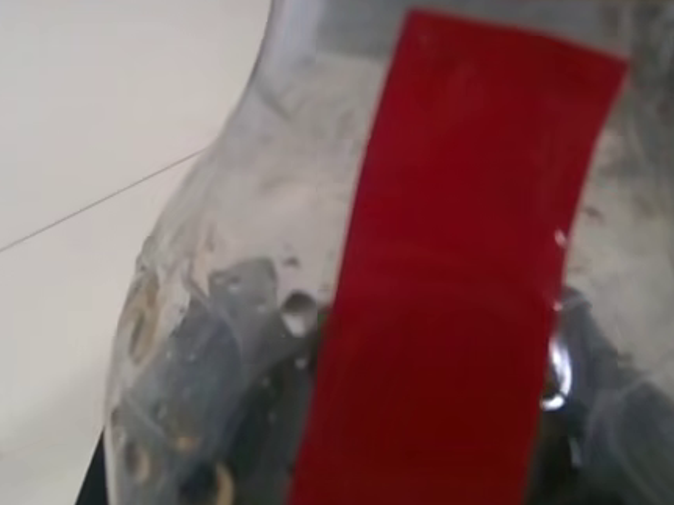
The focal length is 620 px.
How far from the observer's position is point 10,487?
0.202 meters

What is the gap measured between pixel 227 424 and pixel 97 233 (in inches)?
9.11

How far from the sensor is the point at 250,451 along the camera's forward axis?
0.322 ft

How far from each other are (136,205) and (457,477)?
0.274 meters

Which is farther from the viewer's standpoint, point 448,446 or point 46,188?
point 46,188

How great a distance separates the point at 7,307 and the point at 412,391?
21.4 cm

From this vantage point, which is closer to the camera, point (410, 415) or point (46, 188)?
point (410, 415)

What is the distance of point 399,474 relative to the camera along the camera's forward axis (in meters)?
0.095

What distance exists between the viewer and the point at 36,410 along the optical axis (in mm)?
226

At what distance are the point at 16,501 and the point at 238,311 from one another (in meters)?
0.119

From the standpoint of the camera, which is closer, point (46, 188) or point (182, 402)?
point (182, 402)

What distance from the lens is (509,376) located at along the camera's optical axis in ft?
0.371

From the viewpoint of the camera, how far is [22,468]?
20.7 centimetres

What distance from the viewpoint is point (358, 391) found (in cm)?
11.4

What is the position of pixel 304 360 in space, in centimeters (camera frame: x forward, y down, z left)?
(12.5, 2.1, 0.7)

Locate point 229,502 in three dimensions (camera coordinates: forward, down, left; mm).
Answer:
(89, 35, 15)

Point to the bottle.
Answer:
(444, 308)

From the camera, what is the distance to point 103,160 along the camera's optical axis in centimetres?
35.9
